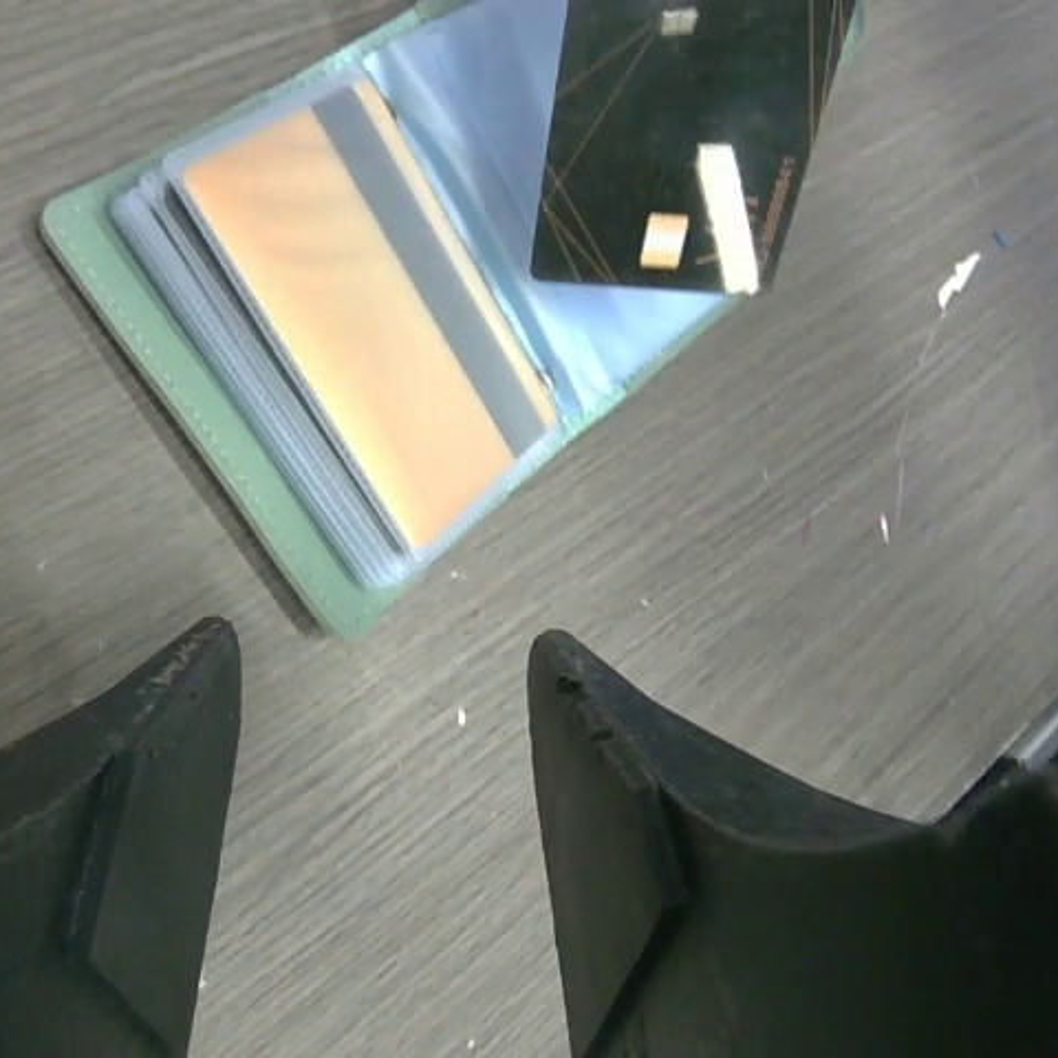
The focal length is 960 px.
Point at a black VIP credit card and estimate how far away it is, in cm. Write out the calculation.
Position in the image: (691, 78)
Edge pixels: (553, 120), (808, 155)
Span in pixels = sqrt((808 - 553)^2 + (155 - 120)^2) = 257 px
Actual span ≈ 5.2 cm
Depth = focal length * actual span / span in pixels = 960 * 5.2 / 257 = 19.4 cm
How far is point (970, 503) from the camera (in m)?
0.313
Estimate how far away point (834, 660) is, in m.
0.282
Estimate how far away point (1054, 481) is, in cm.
33.6
